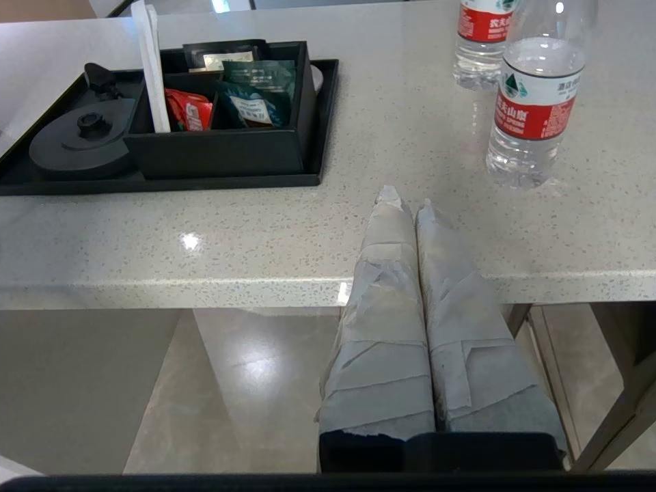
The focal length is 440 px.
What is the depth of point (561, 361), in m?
1.189
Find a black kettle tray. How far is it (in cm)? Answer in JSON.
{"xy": [13, 178], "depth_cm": 47.1}
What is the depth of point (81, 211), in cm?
42.9
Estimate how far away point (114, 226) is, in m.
0.414
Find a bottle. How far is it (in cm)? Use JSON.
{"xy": [544, 53], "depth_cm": 32.1}
